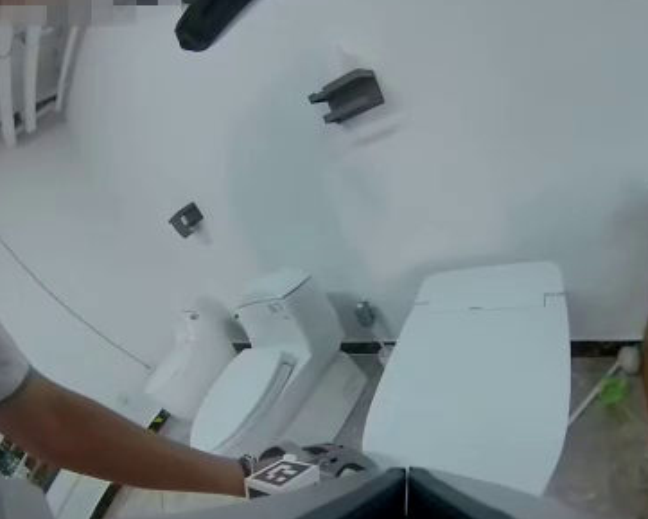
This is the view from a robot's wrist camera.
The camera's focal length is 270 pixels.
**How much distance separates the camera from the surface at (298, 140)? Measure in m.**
0.966 m

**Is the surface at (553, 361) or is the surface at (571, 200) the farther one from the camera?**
The surface at (571, 200)

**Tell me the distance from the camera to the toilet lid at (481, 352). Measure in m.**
0.460 m

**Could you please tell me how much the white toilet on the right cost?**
I'm afraid the photo can't show what that toilet cost.

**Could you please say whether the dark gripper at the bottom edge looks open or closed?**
Its two dark fingers appear to be closed, with only a thin line between them.

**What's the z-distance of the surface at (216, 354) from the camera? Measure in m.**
1.705 m

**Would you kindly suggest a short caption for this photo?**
White toilets lined along a wall

